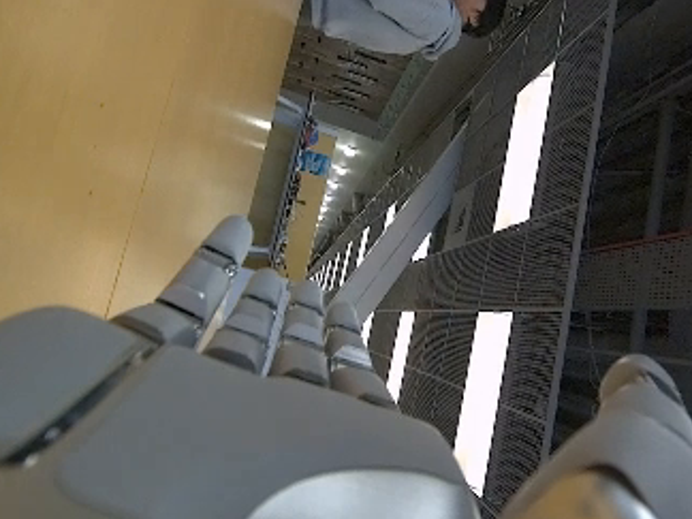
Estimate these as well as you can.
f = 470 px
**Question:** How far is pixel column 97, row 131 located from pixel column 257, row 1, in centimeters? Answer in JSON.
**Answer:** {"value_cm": 45.2}

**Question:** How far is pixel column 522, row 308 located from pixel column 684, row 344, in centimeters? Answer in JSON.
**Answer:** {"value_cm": 108.6}

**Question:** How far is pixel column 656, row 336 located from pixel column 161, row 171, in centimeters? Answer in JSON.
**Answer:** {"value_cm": 276.3}

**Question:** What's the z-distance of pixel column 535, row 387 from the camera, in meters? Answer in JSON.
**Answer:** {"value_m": 2.893}

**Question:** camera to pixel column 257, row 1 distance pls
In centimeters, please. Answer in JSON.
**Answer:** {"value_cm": 69.1}

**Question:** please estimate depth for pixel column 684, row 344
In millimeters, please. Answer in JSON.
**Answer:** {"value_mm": 2129}

